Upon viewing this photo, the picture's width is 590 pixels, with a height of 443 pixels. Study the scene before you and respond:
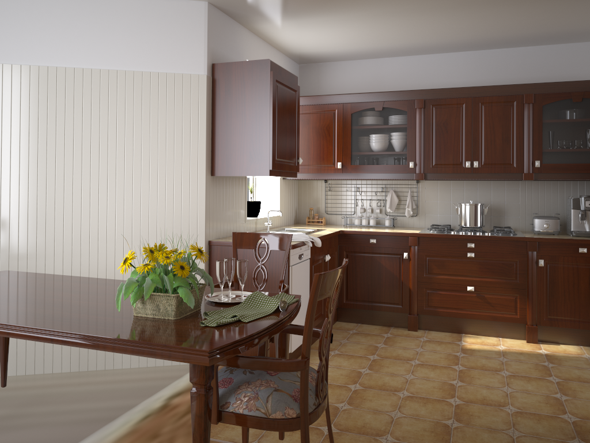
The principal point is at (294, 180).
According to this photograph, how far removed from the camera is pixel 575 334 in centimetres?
386

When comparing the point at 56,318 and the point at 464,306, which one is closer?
the point at 56,318

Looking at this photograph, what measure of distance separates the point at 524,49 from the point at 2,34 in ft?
13.5

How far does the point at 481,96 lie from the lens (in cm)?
422

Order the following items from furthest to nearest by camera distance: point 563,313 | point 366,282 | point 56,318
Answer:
point 366,282 > point 563,313 > point 56,318

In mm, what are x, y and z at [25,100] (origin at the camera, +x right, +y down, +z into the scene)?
(-1700, -505, 3215)

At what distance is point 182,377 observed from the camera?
318 cm

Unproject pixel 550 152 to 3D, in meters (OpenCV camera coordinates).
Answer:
(2.02, -0.22, 4.03)

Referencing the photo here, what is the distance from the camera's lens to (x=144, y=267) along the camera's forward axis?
1648mm

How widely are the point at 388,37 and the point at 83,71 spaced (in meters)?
2.41

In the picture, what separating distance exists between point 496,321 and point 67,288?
325 cm

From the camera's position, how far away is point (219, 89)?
351 cm

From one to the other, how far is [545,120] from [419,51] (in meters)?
1.29

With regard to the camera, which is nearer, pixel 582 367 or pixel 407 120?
pixel 582 367

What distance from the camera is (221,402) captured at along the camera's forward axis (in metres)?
1.55

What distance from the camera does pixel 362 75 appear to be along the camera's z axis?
198 inches

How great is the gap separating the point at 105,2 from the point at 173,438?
2646 millimetres

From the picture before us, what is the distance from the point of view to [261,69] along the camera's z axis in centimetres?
341

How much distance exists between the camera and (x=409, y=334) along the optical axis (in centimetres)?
411

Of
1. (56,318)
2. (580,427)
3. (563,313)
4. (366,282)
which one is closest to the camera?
(56,318)

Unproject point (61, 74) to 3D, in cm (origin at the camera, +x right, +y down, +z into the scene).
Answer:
(-149, -68, 326)

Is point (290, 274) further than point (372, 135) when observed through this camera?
No

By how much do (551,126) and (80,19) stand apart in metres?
3.55
